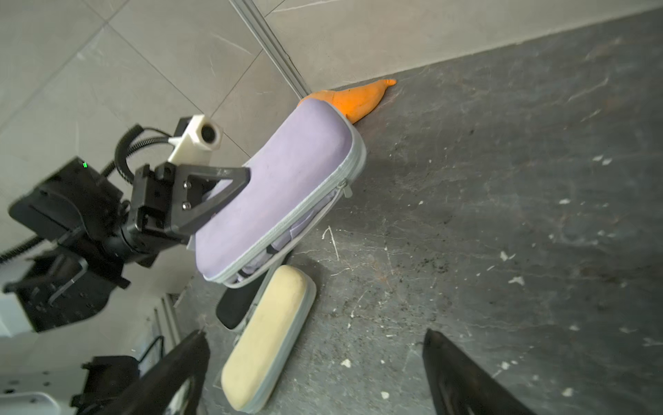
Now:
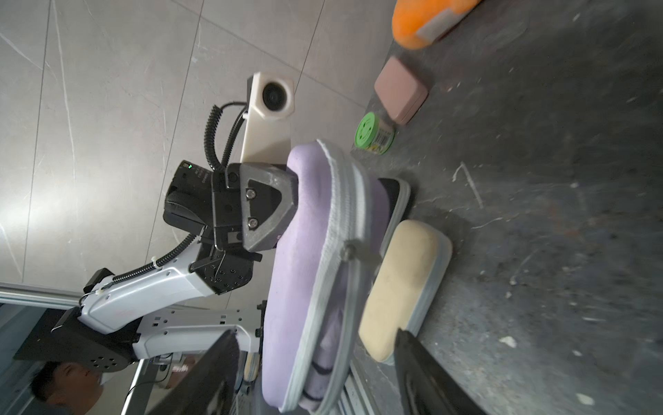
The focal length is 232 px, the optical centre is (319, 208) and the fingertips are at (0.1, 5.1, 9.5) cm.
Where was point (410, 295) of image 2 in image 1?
[279, 332]
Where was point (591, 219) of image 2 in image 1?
[392, 270]
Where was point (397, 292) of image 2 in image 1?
[268, 331]
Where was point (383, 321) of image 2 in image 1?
[250, 363]
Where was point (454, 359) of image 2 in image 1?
[308, 390]
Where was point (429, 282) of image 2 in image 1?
[296, 319]
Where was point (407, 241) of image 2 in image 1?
[283, 281]
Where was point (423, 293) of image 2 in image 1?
[290, 330]
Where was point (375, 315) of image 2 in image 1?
[244, 357]
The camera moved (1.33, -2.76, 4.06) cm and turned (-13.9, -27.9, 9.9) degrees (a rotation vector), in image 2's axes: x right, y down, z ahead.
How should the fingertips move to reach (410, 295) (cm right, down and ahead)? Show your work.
Match in image 1: (279, 332)
Lens distortion: small, but non-square pixels can throw off triangulation
Depth by eye ≈ 27.2 cm
Right of the camera ≈ 10.8 cm
Down from the camera ≈ 9.6 cm
Offset = (right, down, depth) - fingertips = (10.8, 9.6, 27.2) - (0.1, 5.1, 9.5) = (10.7, 4.5, 17.7) cm
Between the fingers? no
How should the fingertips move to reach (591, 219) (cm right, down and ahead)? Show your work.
Match in image 1: (392, 270)
Lens distortion: small
With the camera's turn undone = (392, 270) rotated by (13.9, 27.9, -9.9) degrees = (557, 193)
Disparity in x = 557 - 591 = -34 px
Pixels from centre = 557 - 319 = 238 px
Depth = (focal length × move right - pixels from centre × move ahead) / disparity = (232 × 1.33 - 238 × 4.06) / (-34) = (308.56 - 966.28) / (-34) = -657.72 / (-34) = 19.3 cm
Right of the camera = (x - centre x) × depth / focal length = (591 - 319) × 19.3 / 232 = 22.6 cm
Down from the camera = (y - centre y) × depth / focal length = (219 - 208) × 19.3 / 232 = 0.9 cm
Offset = (right, down, depth) - fingertips = (22.6, 0.9, 19.3) - (0.1, 5.1, 9.5) = (22.5, -4.2, 9.8) cm
Between the fingers? no
